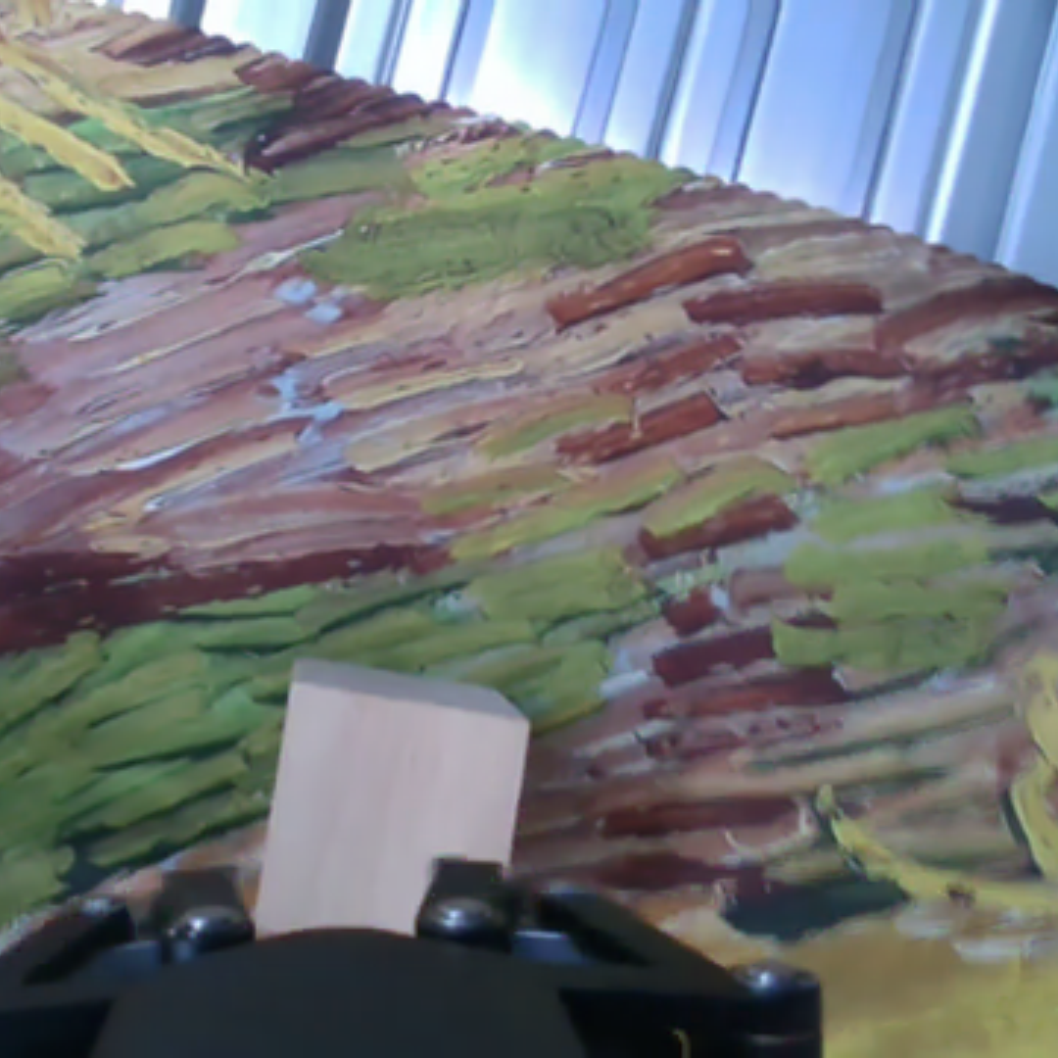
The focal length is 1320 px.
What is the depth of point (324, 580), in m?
0.380
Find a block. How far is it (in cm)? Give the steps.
Pixel: (404, 747)
Opposite edges: (273, 795), (511, 833)
Size in pixels = √((511 − 273)² + (833 − 795)²) = 241 px
True size ≈ 5.9 cm
Distance = focal length × true size ÷ size in pixels = 1320 × 5.9 ÷ 241 = 32.3 cm
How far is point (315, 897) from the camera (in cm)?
32.5
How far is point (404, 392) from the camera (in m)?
0.381
